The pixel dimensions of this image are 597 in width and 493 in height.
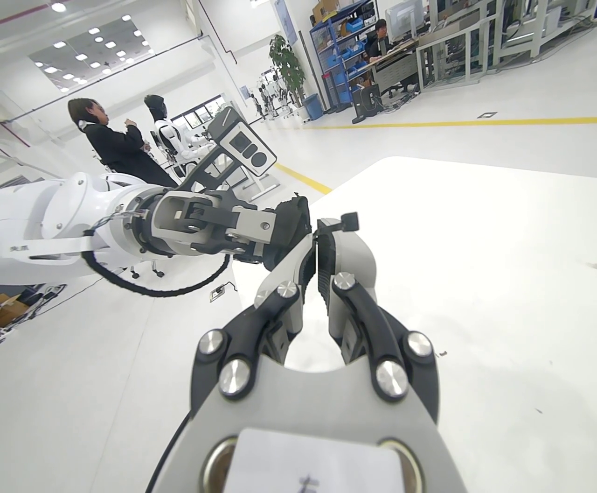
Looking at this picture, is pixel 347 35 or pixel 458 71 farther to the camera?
pixel 347 35

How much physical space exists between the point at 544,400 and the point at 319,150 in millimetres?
3504

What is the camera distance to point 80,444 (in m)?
1.093

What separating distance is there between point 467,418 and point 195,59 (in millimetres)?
7296

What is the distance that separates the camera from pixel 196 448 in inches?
1.87

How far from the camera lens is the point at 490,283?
27.3 centimetres

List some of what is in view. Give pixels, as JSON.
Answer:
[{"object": "black zip tie", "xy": [349, 220]}]

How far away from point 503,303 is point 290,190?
99.03 inches

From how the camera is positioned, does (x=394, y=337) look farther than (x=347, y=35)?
No

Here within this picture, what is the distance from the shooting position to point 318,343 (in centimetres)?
30.1

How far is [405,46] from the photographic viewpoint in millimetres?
3243

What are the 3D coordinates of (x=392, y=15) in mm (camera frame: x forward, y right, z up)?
(3247, 1185, 3358)

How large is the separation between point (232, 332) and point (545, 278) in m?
0.357

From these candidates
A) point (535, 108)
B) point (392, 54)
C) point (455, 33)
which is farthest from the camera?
point (392, 54)

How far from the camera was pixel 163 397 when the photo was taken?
1113 mm

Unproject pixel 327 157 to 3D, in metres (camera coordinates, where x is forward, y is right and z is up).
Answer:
(2.988, 0.159, 1.048)

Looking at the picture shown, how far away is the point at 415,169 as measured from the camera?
1.803 feet

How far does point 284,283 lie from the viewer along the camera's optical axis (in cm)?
9.0
